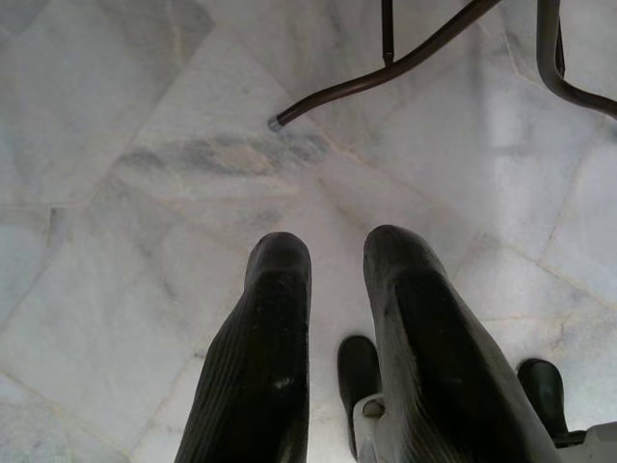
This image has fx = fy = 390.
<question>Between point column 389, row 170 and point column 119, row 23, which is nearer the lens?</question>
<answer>point column 389, row 170</answer>
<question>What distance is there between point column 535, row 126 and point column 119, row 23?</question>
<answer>0.829 m</answer>
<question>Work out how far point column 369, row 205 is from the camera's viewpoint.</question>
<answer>0.664 m</answer>
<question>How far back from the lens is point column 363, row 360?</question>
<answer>0.601 m</answer>
